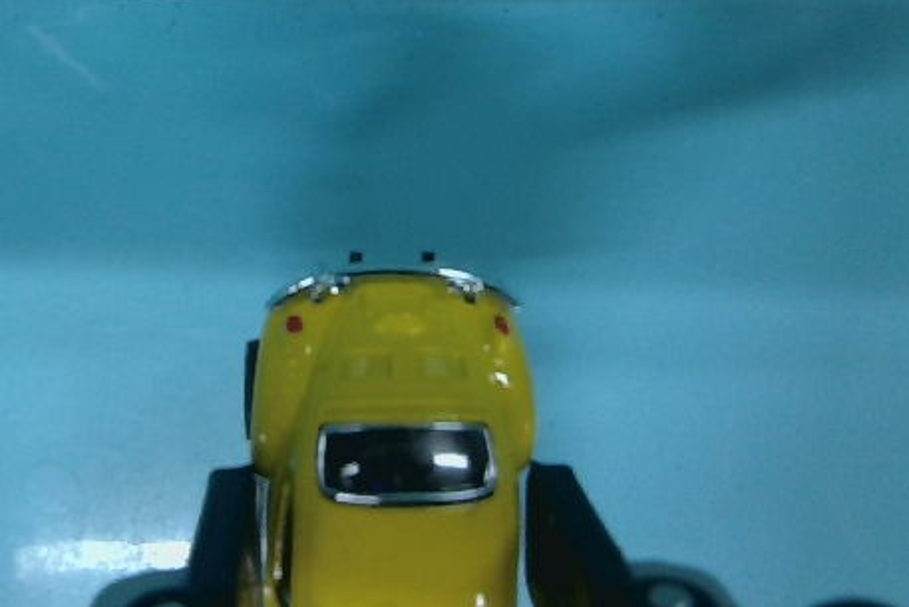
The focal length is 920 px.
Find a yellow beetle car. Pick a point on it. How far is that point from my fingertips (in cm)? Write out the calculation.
Where the fingertips would meet: at (392, 524), depth ≈ 16.0 cm
Yellow beetle car: at (386, 399), depth ≈ 14.0 cm
Forward = object depth - fingertip depth = 14.0 - 16.0 = -2.0 cm
Right of the fingertips ≈ -0.2 cm
Down from the fingertips ≈ -2.7 cm
Straight-line distance = √(forward² + right² + down²) = √((-2.0)² + (-0.2)² + (-2.7)²) = 3.4 cm
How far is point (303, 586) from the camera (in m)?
0.132
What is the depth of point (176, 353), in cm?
19.9
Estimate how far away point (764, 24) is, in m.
0.174
